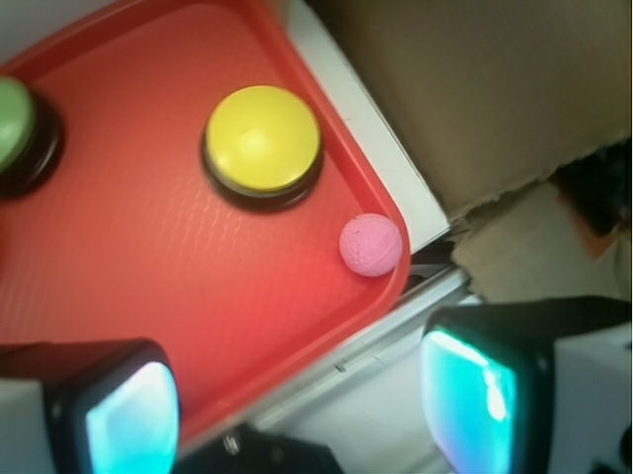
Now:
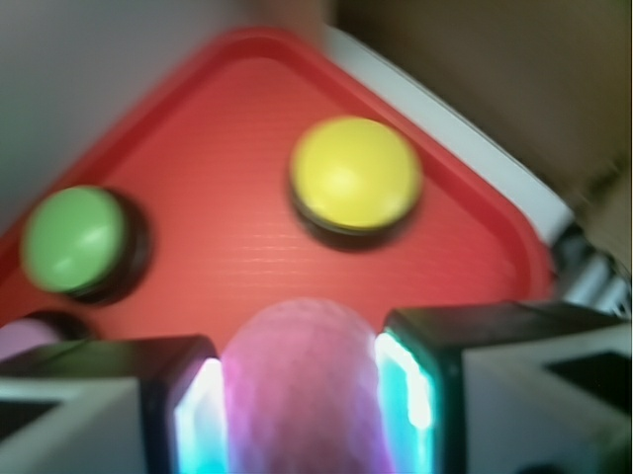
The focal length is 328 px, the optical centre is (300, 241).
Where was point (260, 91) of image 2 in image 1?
[209, 38]
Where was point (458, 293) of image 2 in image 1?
[329, 272]
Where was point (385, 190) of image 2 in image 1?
[285, 162]
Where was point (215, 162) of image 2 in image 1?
[145, 93]
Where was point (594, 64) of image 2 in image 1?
[501, 105]
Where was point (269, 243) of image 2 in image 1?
[174, 183]
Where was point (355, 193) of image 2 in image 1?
[258, 157]
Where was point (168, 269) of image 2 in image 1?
[71, 182]
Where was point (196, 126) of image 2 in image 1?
[137, 53]
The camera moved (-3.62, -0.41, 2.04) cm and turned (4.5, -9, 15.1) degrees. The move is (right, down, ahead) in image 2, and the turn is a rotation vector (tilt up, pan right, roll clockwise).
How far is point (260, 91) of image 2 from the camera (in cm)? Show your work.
Same point in image 1: (209, 38)
Lens distortion: too large to triangulate
Depth by eye ≈ 24.4 cm
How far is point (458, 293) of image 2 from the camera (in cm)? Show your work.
Same point in image 1: (329, 272)
Lens distortion: small
Corrected for the turn = (329, 272) rotated by (-4.5, 9, -15.1) degrees = (393, 283)
Parallax in x = 393 - 458 = -65 px
Pixels from centre = 393 - 300 = 93 px
Depth = (focal length · move right - pixels from centre · move ahead) / parallax = (328 · (-3.62) - 93 · 2.04) / (-65) = (-1187.36 - 189.72) / (-65) = -1377.08 / (-65) = 21.2 cm
